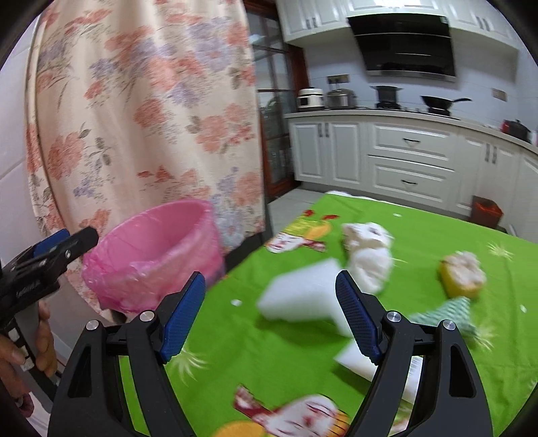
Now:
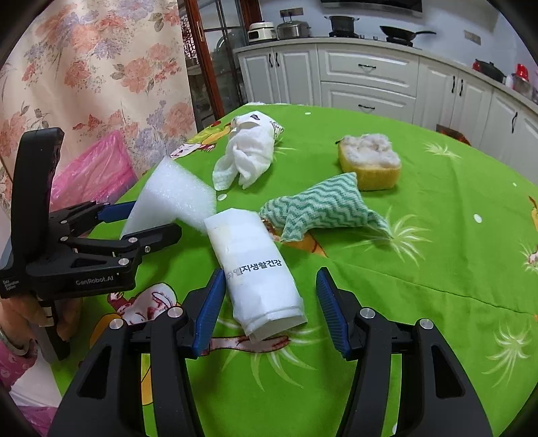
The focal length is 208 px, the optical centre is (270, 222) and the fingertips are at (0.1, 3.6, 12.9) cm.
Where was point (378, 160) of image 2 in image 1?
[472, 279]
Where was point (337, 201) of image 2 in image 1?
[461, 323]
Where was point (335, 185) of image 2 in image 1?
[458, 309]
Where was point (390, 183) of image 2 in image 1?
[475, 295]
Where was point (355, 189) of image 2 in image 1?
[469, 312]
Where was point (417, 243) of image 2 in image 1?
[491, 338]
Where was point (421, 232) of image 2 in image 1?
[493, 330]
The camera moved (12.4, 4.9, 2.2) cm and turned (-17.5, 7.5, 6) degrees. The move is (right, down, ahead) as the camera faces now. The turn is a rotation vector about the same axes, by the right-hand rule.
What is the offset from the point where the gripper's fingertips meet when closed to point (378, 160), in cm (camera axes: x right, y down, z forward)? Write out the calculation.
In image 1: (472, 279)
Lens distortion: too large to triangulate
Estimated depth: about 16.6 cm
Right of the camera: about 10.0 cm
Down from the camera: about -5.6 cm
Offset = (right, down, depth) - fingertips = (10.0, -5.6, 16.6) - (0.1, 3.6, 12.9) = (9.9, -9.2, 3.7) cm
Between the fingers? no
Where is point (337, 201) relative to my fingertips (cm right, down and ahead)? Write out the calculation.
In image 1: (461, 323)
Lens distortion: too large to triangulate
Estimated depth: about 13.5 cm
Right of the camera: about 4.5 cm
Down from the camera: about -1.4 cm
Offset = (right, down, depth) - fingertips = (4.5, -1.4, 13.5) - (0.1, 3.6, 12.9) = (4.4, -5.0, 0.6) cm
Between the fingers? no
